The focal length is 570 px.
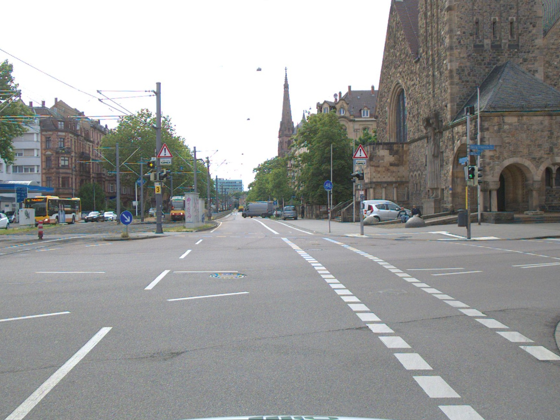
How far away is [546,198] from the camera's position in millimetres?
44206

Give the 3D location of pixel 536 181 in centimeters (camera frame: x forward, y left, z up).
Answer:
(3669, -1643, 176)

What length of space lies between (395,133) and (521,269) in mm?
46731

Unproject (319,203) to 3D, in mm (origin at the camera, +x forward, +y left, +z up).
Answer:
(72404, -4969, 842)

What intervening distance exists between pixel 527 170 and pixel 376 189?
16874mm

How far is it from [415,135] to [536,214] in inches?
613

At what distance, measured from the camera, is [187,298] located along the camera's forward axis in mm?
8935

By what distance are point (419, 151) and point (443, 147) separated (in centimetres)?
580

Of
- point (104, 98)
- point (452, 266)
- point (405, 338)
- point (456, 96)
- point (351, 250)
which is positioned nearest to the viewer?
point (405, 338)

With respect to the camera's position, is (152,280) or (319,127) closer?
(152,280)

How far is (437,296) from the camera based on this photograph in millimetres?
9343

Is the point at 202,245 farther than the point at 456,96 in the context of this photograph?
No

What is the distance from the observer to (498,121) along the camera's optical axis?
1439 inches

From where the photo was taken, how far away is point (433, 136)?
44583 mm

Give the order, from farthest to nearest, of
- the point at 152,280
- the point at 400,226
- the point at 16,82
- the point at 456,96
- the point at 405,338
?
the point at 16,82, the point at 456,96, the point at 400,226, the point at 152,280, the point at 405,338

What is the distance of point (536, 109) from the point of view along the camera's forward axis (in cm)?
3687

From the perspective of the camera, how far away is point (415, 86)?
49962 millimetres

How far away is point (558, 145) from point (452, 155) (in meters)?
7.22

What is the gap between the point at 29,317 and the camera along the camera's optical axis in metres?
7.57

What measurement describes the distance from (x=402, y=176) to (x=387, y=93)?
414 inches

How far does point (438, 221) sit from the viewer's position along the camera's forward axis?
35.9 m

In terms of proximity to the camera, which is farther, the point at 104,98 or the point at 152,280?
the point at 104,98

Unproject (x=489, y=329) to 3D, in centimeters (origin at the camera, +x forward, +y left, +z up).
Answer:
(682, -249, -136)
